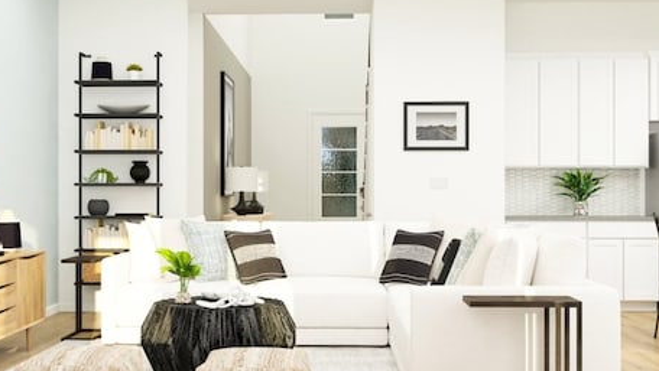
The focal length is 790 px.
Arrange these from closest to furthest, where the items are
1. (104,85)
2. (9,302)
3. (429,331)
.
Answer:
1. (429,331)
2. (9,302)
3. (104,85)

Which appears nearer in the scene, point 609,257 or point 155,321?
point 155,321

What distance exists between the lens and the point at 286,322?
4.22 m

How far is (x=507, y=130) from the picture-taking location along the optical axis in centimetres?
755

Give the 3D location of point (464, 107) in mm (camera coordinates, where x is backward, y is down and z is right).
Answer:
(-7192, -708, 1225)

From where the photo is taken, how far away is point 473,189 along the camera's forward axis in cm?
720

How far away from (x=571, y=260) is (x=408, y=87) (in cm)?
364

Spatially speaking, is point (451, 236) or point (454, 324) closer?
point (454, 324)

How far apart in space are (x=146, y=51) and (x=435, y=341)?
179 inches

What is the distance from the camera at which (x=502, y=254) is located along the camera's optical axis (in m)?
3.88

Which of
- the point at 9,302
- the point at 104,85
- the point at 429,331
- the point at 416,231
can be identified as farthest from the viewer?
the point at 104,85

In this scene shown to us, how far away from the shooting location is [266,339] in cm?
412

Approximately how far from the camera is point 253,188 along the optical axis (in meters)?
9.00

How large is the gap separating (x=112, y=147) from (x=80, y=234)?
80 centimetres

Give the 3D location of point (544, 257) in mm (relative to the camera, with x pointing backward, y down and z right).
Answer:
(-3880, 354, 1049)

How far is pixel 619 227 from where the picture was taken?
23.9 ft

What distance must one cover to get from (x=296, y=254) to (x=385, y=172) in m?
1.71

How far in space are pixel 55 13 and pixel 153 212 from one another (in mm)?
1997

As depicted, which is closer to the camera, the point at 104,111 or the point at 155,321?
the point at 155,321

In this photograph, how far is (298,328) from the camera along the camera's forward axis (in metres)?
5.17

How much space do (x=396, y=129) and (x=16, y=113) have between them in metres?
3.25

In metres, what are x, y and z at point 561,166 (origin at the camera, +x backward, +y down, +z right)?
(-7.62, -0.18, 2.22)

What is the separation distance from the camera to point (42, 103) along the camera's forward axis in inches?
262
